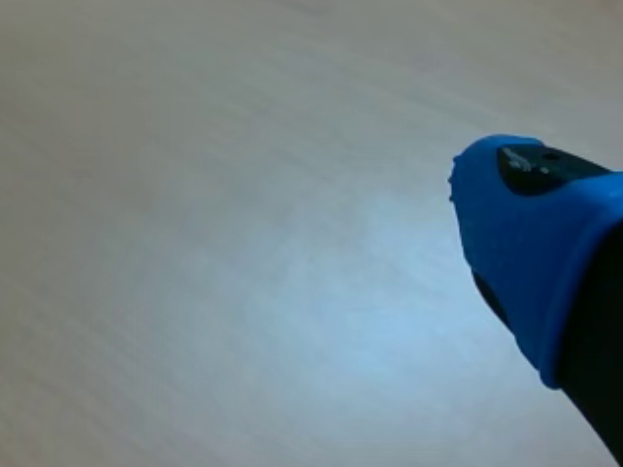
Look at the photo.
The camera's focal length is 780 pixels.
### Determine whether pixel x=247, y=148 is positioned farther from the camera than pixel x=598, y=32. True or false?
False.

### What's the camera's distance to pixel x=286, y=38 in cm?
Along the camera's viewing axis, pixel x=286, y=38 is 38.5 centimetres out.

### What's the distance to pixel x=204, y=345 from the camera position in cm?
Pixel x=204, y=345 has a depth from the camera of 32.1 centimetres.

